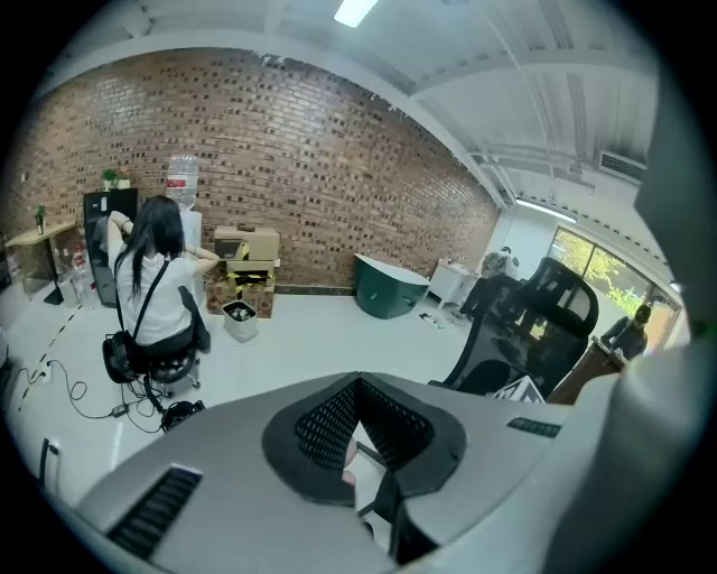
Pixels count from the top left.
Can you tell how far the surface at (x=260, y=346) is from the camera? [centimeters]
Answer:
Depth: 126.3 centimeters.
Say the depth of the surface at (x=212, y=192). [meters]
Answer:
It's about 1.149 meters away.
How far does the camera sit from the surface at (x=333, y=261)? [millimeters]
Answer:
Estimated at 1959 millimeters.
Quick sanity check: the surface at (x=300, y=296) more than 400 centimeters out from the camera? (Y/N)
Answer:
N.
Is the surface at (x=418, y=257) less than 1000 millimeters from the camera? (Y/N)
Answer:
N.
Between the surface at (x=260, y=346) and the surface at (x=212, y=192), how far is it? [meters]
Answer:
approx 1.470 meters
